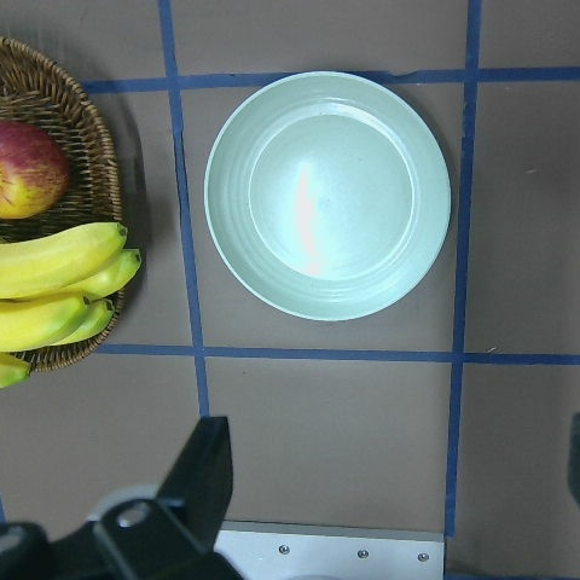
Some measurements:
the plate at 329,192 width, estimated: 198mm
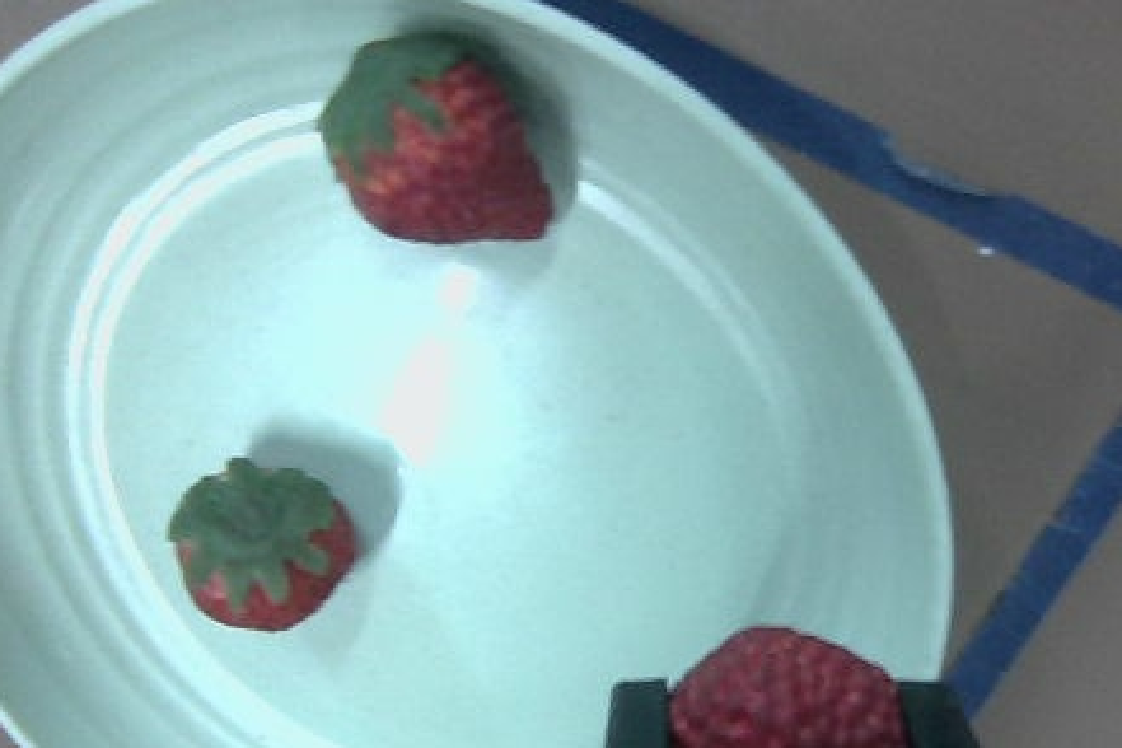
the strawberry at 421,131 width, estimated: 29mm
